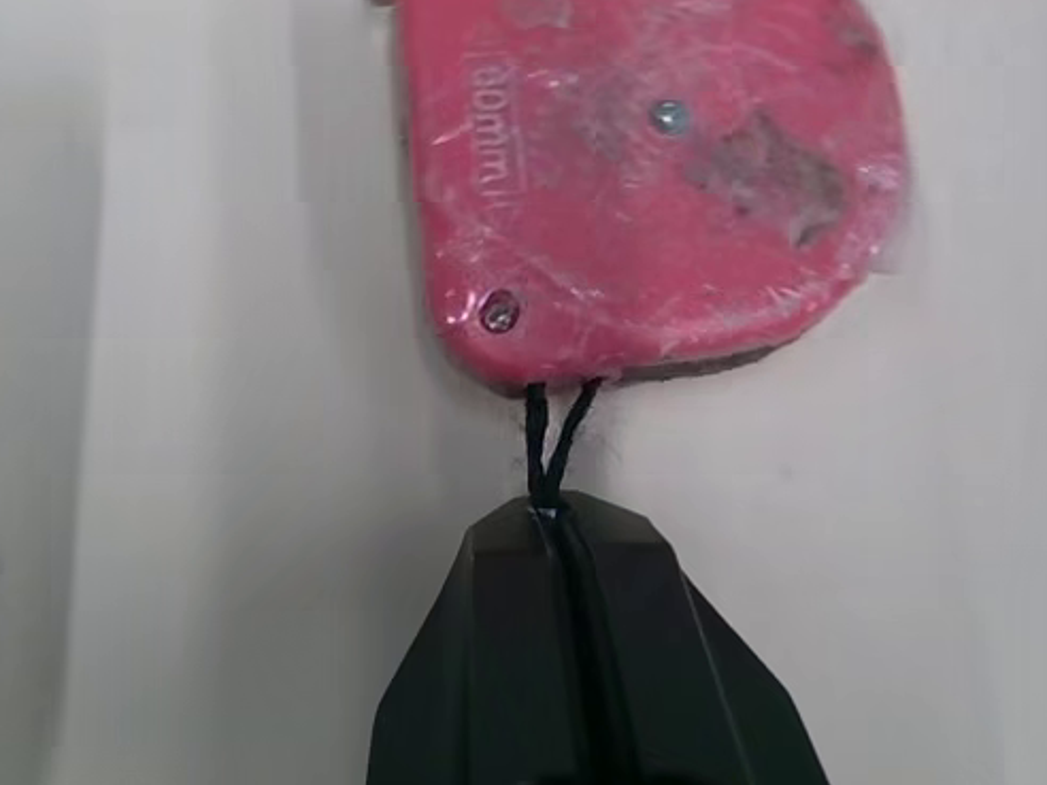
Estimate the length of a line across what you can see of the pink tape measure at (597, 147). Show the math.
Actual size ≈ 5.9 cm
Opposite edges: (411, 164), (901, 120)
Size in the image = √((901 − 411)² + (164 − 120)²) = 492 px
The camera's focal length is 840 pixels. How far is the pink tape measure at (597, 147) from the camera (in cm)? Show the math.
Distance = focal length × actual size ÷ size in the image = 840 × 5.9 ÷ 492 = 10.1 cm
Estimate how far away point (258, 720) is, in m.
0.099
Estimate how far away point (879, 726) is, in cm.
9.9
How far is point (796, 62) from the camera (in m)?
0.099
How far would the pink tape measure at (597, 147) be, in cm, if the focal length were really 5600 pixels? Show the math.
Distance = focal length × actual size ÷ size in the image = 5600 × 5.9 ÷ 492 = 67.2 cm
